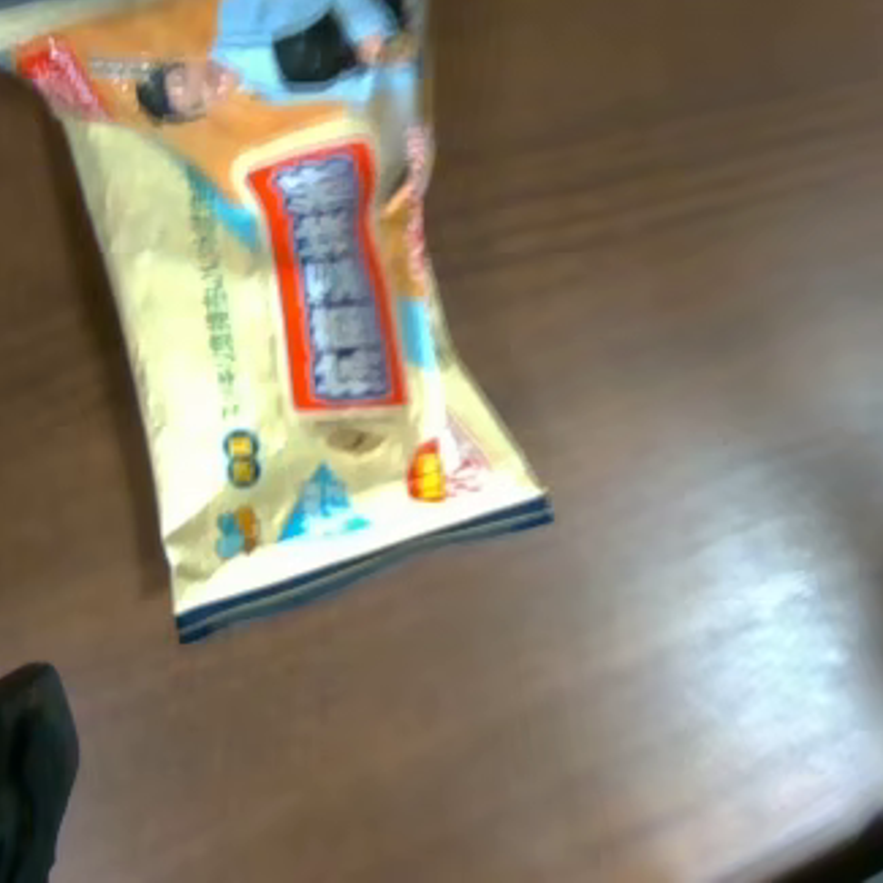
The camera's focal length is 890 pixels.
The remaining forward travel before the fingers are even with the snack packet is 210 mm.
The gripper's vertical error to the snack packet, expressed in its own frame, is 51 mm up.
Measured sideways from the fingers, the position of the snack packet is 88 mm left.
